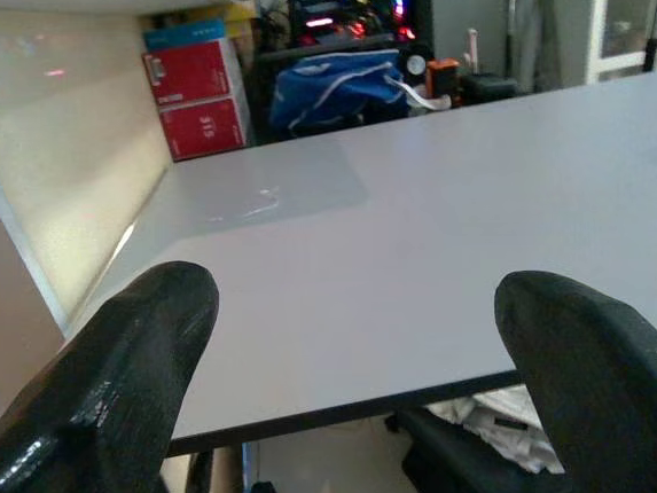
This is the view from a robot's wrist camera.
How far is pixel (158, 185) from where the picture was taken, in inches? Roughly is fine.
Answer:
roughly 31 in
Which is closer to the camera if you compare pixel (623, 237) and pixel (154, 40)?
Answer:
pixel (623, 237)
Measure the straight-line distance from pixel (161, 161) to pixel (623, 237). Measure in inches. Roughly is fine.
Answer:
roughly 29 in
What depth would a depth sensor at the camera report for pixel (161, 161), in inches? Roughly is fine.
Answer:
roughly 33 in
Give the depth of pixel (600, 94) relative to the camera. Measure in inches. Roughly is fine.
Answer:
roughly 35 in
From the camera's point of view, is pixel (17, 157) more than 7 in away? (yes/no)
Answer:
yes
